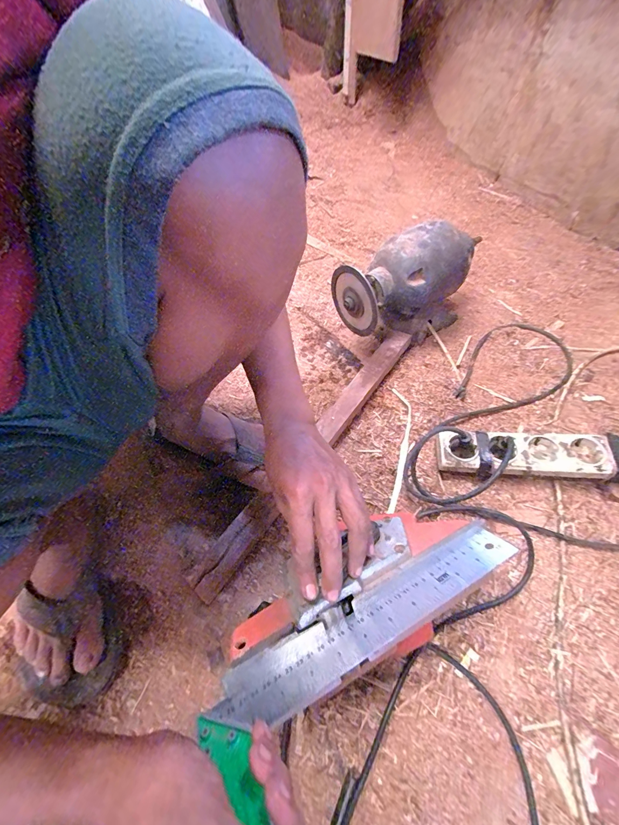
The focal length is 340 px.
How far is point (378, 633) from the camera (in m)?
0.296
